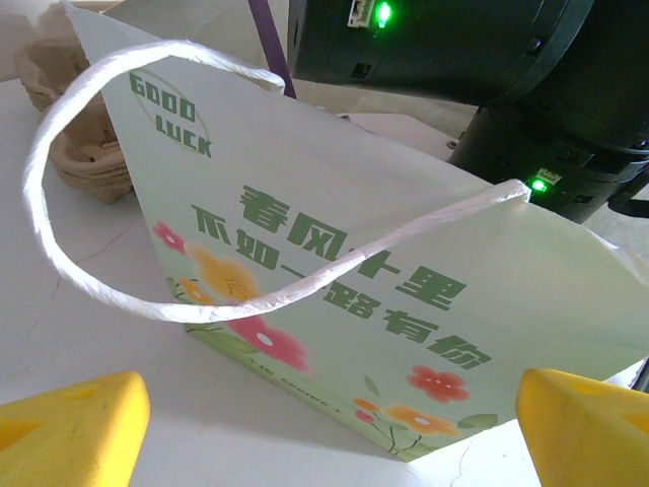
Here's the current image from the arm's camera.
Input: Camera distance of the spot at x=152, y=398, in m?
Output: around 0.299m
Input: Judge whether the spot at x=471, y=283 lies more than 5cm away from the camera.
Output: yes
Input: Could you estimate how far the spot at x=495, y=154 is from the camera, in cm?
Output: around 13.7cm
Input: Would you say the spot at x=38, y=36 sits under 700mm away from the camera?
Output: yes
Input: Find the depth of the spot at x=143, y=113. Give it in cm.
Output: around 14.2cm
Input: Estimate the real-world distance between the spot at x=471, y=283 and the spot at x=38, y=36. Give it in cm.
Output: around 61.1cm
